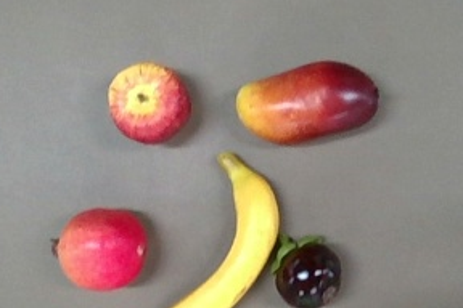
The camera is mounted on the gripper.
<question>Is the apple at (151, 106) more than 10 centimeters wide from edge to edge? Answer in JSON.</question>
<answer>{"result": false}</answer>
<question>Which is it in the photo: is the red fruit at (100, 246) to the left or to the right of the banana? Answer in JSON.</question>
<answer>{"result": "left"}</answer>
<question>Is the red fruit at (100, 246) too big across to fit between gripper fingers set to 4 centimeters? Answer in JSON.</question>
<answer>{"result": true}</answer>
<question>Hey, how would you shift the apple at (151, 106) so it ends up where the red fruit at (100, 246) is? Use the camera's left/right, up/down and forward/back. Give it in cm. Roughly is fine. Count left and down and forward as positive. Answer in JSON.</question>
<answer>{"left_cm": 5, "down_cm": 12, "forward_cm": 1}</answer>
<question>The apple won't move. To reach it, does the banana go up or down in the image? Answer in JSON.</question>
<answer>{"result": "up"}</answer>
